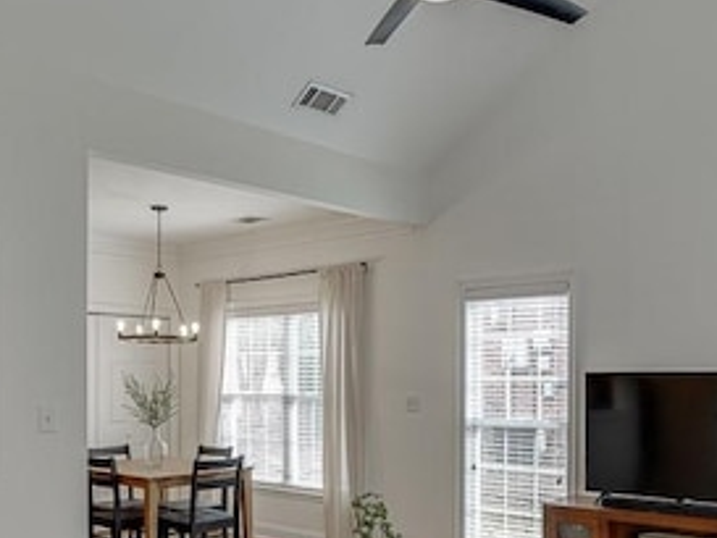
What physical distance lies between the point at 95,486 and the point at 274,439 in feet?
5.05

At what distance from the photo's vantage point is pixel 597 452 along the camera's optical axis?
15.5 feet

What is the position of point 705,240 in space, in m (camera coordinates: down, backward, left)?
(-0.15, -4.76, -1.99)

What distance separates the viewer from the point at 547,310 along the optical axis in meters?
5.46

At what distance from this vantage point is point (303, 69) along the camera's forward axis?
467 cm

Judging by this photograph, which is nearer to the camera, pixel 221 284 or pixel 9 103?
pixel 9 103

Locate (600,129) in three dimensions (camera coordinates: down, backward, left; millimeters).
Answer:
(-841, -5286, -1506)

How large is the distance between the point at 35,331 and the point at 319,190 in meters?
2.05

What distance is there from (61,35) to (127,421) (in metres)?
4.63

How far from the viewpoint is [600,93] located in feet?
17.4

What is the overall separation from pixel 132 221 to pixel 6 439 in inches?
140

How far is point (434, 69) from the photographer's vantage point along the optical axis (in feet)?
17.1

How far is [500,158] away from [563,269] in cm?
91

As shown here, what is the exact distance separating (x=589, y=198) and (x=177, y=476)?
129 inches

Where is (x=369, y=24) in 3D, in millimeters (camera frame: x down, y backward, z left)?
(-1269, -4641, -64)

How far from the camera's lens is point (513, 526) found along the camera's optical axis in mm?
5461

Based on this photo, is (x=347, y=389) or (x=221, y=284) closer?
(x=347, y=389)

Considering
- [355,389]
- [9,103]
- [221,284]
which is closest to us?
[9,103]

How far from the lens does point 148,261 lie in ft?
26.4

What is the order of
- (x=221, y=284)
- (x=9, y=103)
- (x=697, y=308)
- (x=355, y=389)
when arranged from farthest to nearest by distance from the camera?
(x=221, y=284) → (x=355, y=389) → (x=697, y=308) → (x=9, y=103)

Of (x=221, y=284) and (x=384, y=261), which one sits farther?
(x=221, y=284)

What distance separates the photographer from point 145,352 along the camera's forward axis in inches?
314

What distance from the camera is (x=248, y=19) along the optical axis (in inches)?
167
